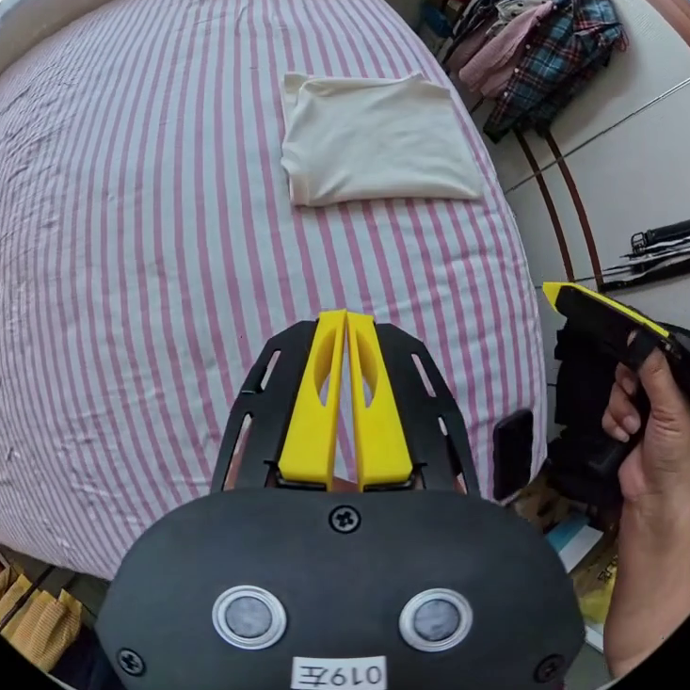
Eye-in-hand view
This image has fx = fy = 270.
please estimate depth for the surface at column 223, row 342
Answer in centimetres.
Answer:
26.8 cm
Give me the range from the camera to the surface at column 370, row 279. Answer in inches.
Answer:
11.9 in
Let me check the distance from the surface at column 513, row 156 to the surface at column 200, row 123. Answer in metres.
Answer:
1.578 m
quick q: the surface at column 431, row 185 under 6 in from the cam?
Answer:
no
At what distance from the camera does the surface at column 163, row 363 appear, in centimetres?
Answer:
25.3 cm
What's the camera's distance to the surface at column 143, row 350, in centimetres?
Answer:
24.6 cm
